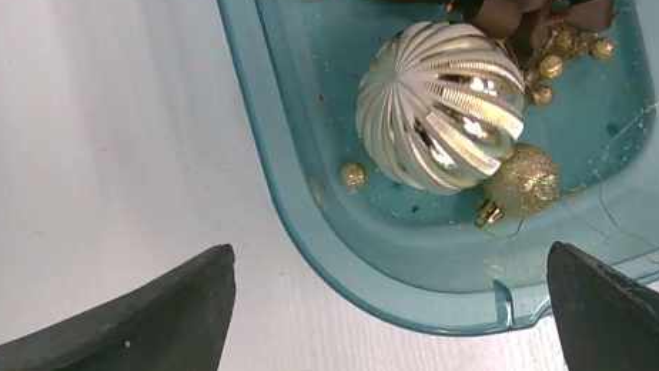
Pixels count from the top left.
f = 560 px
If the small gold bead at (x=602, y=46) were pushed sideways until it fit snugly against the ribbed silver-white ball, which way would it travel in the photo, right or left?
left
If I want a cropped picture showing the small gold bead at (x=602, y=46) without the ribbed silver-white ball, should I cut from the right or left side?
left
